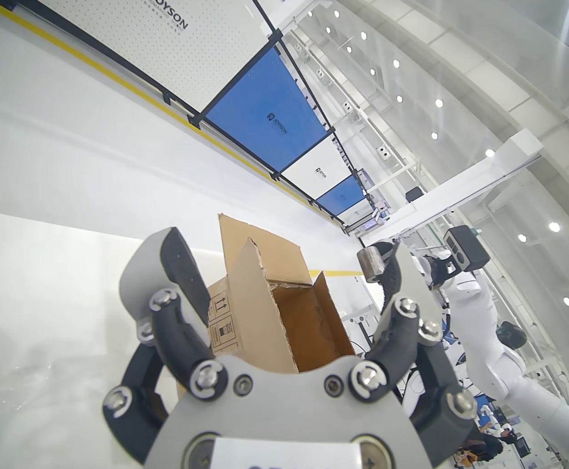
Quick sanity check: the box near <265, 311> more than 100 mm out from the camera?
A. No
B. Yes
B.
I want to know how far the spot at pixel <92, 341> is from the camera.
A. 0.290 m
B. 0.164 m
A.
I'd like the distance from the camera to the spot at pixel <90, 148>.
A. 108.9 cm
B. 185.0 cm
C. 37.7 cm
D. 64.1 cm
A.
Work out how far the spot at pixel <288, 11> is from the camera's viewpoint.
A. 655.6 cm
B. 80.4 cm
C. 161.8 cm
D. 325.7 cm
A.
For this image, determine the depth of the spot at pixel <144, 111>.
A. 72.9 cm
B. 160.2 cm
B.
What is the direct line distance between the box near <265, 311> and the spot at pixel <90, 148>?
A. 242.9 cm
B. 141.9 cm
B.
